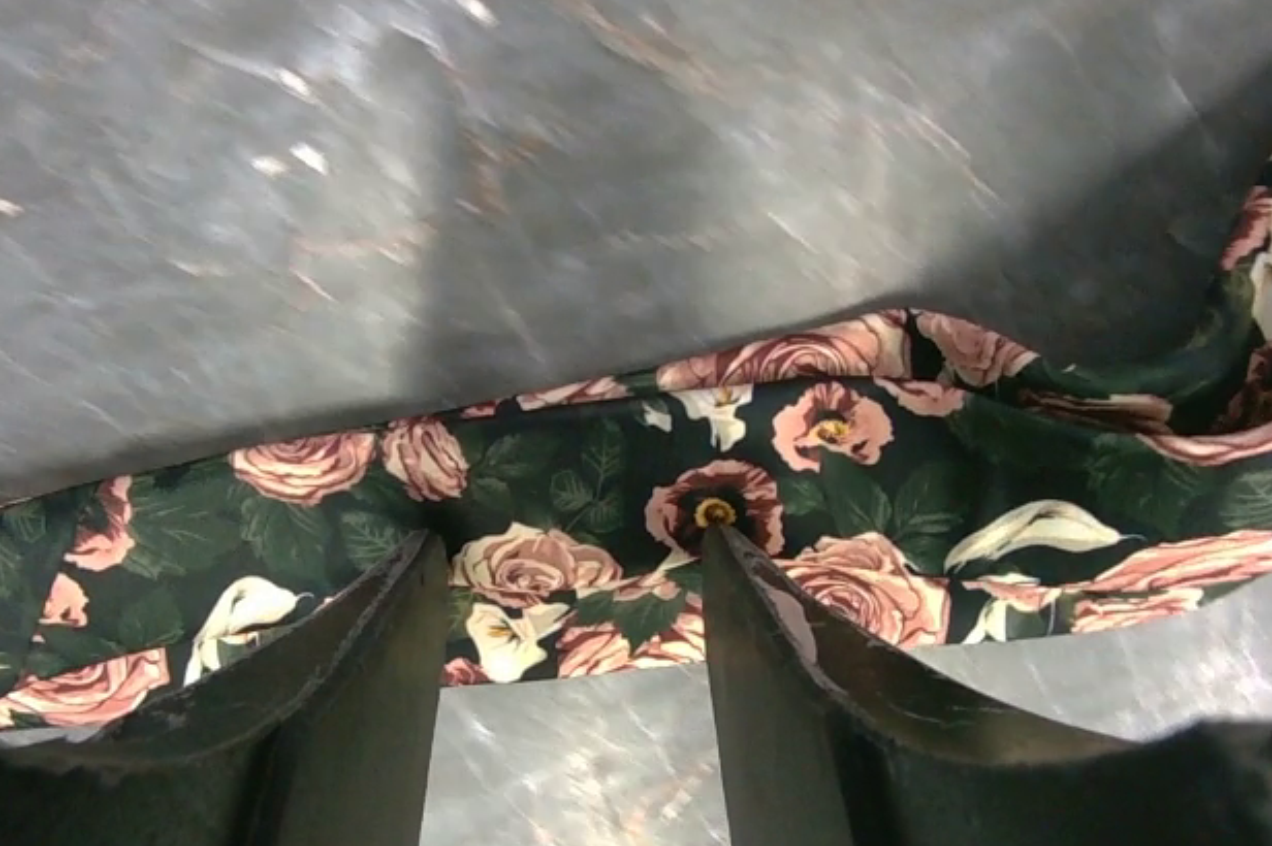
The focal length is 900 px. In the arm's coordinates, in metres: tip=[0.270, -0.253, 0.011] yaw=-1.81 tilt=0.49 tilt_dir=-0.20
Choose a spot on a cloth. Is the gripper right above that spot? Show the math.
Cloth: at (992, 494)
Where the gripper would land: (572, 546)
Error right in the image: about 0.063 m
Error up in the image: about 0.016 m
Image right, in the arm's axes = (cos(yaw), sin(yaw)) = (cos(-1.81), sin(-1.81)) = (-0.237, -0.972)
Image up, in the arm's axes = (-sin(yaw), cos(yaw)) = (0.972, -0.237)
Move = error right * image right + error up * image up = 0.063 * (-0.237, -0.972) + 0.016 * (0.972, -0.237) = (0.001, -0.065) m
Target = tip + move = (0.270, -0.253) + (0.001, -0.065) = (0.271, -0.318) m
Length of the move = sqrt(0.001^2 + (-0.065)^2) = 0.065 m
Lined up (within 0.02 m)? 0.065 >= 0.02, so no
